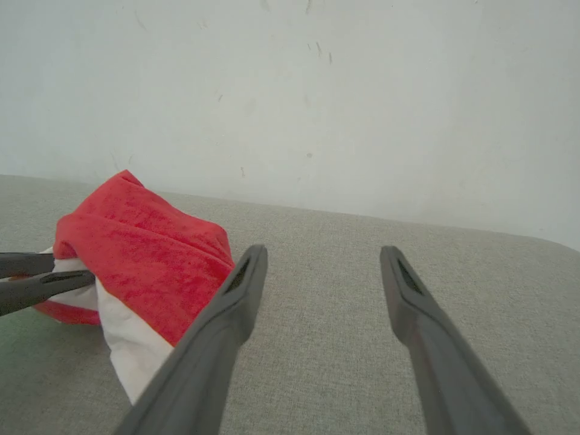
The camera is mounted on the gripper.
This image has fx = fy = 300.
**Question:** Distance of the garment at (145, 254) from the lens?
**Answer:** The depth is 21.3 cm.

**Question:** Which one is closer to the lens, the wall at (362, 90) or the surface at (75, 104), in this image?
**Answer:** The wall at (362, 90), it seems.

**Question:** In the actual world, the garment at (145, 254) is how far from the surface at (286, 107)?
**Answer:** Approximately 35.7 cm.

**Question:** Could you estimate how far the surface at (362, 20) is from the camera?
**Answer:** Around 40.0 cm.

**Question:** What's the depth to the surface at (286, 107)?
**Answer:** About 49.1 cm.

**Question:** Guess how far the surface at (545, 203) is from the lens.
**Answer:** 46.7 cm from the camera.

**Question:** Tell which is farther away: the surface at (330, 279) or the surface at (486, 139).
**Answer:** The surface at (486, 139) is the more distant one.

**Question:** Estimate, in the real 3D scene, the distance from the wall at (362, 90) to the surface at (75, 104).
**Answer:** The distance is about 52.5 cm.

